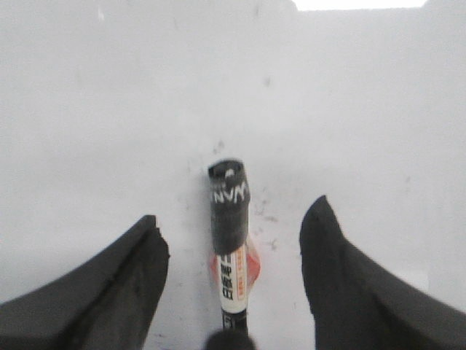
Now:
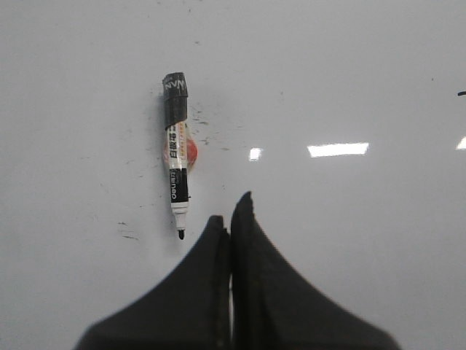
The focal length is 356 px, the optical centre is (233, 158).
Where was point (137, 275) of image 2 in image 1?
out of view
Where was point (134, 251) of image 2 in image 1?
out of view
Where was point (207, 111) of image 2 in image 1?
[279, 202]
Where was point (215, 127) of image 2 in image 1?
[289, 226]
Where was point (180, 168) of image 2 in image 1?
[237, 311]
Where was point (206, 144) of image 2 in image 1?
[273, 249]
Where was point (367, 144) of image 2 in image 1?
out of view
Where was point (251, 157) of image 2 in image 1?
hidden
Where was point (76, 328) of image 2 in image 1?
out of view
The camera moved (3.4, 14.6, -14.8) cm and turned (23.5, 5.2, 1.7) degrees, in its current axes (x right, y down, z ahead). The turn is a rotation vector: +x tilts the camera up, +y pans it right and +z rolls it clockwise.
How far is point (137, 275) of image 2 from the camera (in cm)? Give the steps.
Match in image 1: out of view, so can't triangulate
Depth by eye ~ 31.1 cm
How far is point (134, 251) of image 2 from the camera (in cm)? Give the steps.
Match in image 1: out of view, so can't triangulate
Depth by eye ~ 31.2 cm
